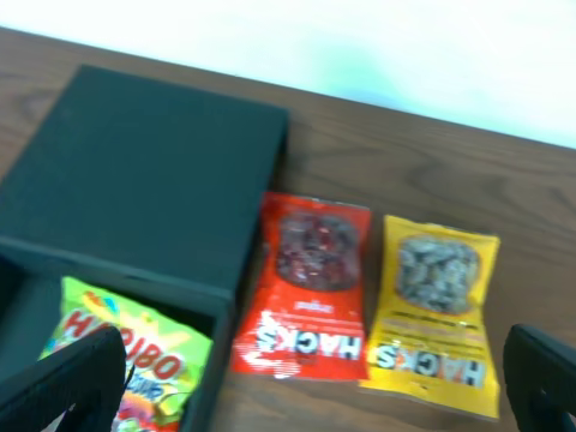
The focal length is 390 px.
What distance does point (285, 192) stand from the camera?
413 millimetres

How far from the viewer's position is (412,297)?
0.342 metres

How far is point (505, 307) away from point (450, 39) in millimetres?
288

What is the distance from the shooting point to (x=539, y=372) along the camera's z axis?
0.076 metres

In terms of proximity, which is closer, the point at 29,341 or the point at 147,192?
the point at 147,192

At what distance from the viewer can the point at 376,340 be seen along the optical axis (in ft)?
1.099

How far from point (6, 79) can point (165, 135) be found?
0.260m

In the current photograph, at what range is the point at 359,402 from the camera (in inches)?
12.93

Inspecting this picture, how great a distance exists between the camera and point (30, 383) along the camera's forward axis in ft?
0.232

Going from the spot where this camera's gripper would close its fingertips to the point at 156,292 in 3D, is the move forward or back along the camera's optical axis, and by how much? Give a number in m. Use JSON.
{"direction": "forward", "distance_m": 0.212}

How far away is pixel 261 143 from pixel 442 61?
248 mm

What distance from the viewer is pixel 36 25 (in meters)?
0.505

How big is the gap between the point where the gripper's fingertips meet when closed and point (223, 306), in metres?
0.209

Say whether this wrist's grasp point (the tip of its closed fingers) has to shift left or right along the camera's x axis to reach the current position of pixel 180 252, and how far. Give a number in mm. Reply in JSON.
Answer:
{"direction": "left", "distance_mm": 84}

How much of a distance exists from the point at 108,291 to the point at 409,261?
10.50 inches

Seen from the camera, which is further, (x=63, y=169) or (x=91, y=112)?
(x=91, y=112)

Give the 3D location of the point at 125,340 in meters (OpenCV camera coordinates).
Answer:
(-0.133, 0.102, 0.327)

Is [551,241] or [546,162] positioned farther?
[546,162]

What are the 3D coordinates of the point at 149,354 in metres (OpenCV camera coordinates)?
(-0.111, 0.111, 0.318)

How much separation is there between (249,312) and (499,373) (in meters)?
0.234

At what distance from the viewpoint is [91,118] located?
34.5 centimetres

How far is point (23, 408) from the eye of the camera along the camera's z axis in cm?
6.9

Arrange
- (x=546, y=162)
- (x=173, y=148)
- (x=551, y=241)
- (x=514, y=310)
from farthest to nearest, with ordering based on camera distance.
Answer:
1. (x=546, y=162)
2. (x=551, y=241)
3. (x=514, y=310)
4. (x=173, y=148)

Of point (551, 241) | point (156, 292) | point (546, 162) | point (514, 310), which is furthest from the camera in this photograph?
point (546, 162)

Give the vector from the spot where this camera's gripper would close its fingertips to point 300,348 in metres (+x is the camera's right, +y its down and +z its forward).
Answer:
(0.006, 0.078, 0.235)

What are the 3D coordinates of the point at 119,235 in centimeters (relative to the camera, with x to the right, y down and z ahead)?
(-12.6, 1.5, 29.9)

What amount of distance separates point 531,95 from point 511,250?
7.48 inches
